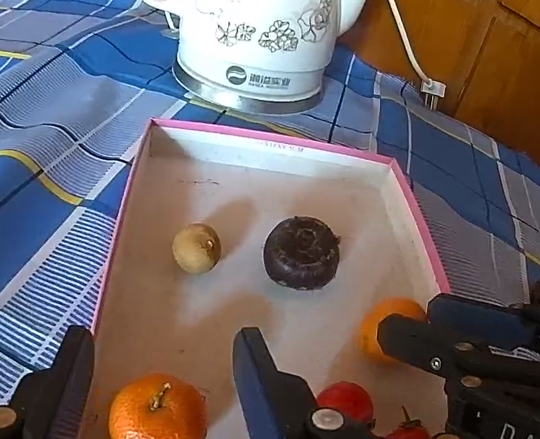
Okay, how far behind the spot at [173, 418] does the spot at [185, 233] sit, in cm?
8 cm
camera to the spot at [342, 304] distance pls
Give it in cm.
24 cm
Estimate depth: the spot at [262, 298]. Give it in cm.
23 cm
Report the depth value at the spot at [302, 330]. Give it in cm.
22 cm
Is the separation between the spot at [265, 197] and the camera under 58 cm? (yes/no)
yes
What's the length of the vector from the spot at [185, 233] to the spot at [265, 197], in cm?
9 cm
